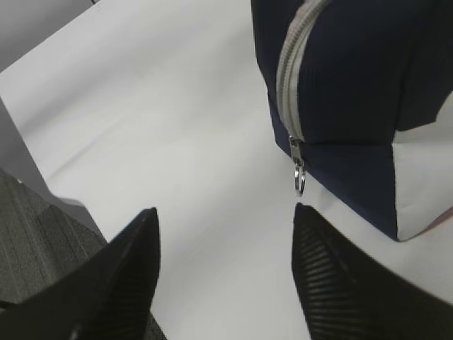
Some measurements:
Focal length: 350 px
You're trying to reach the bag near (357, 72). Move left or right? right
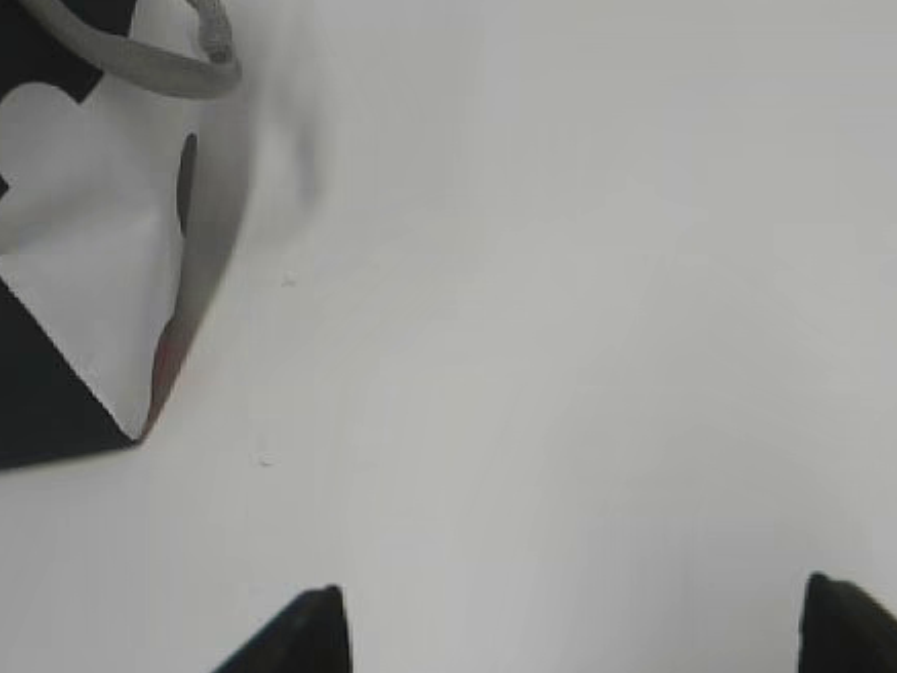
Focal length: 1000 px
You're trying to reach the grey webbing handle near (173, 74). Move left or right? left
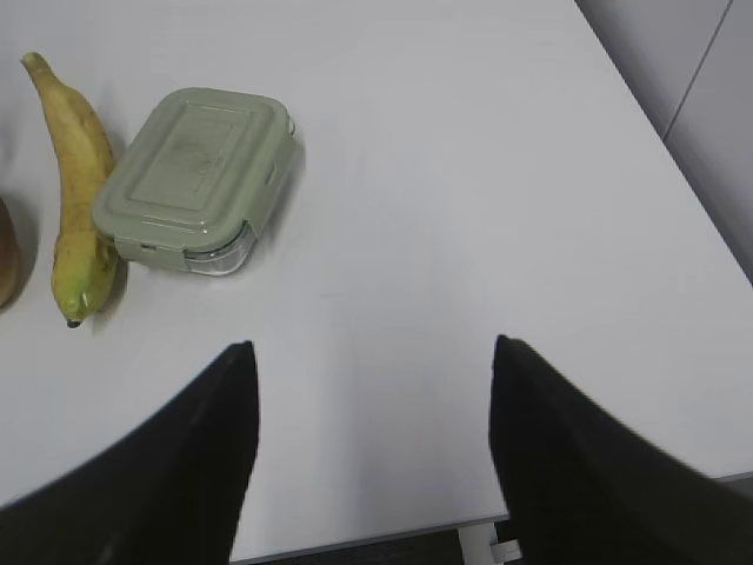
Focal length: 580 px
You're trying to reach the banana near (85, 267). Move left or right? left
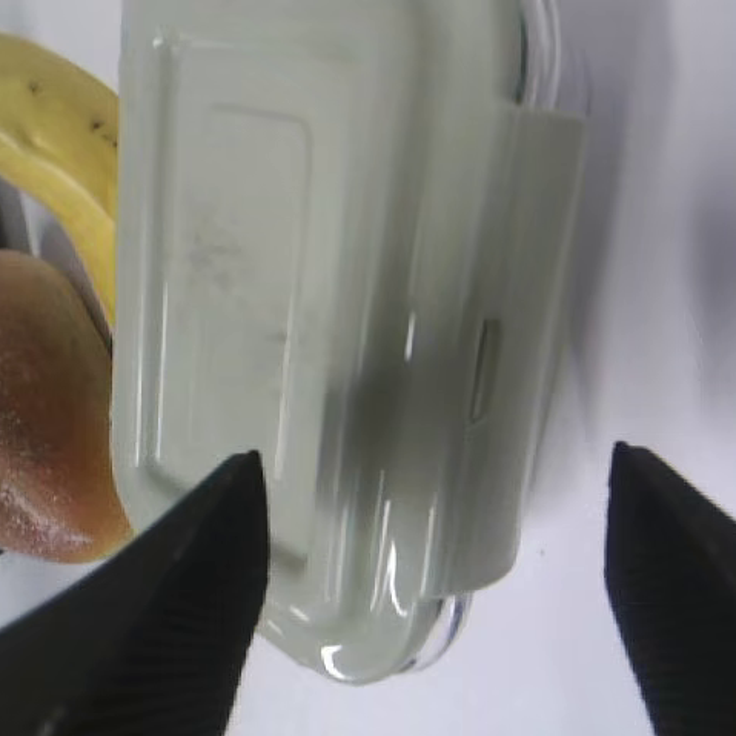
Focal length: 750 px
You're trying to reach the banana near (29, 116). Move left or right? left
